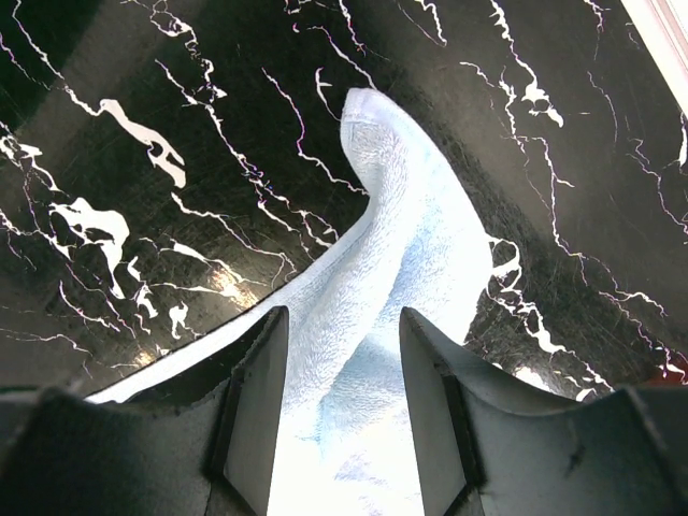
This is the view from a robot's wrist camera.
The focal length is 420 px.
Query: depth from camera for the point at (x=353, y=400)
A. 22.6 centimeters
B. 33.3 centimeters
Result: A
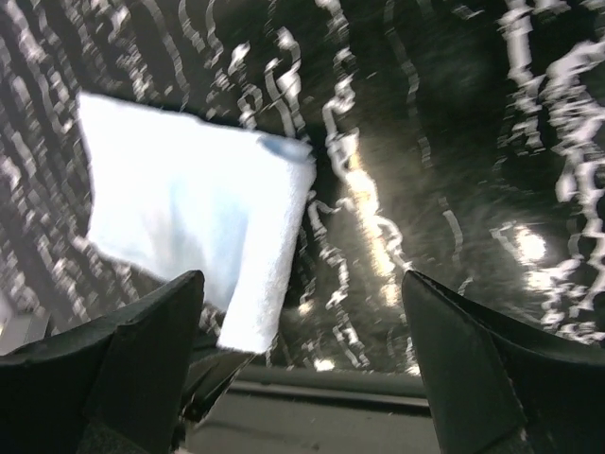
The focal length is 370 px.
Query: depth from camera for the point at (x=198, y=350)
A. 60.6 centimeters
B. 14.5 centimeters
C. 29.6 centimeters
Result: C
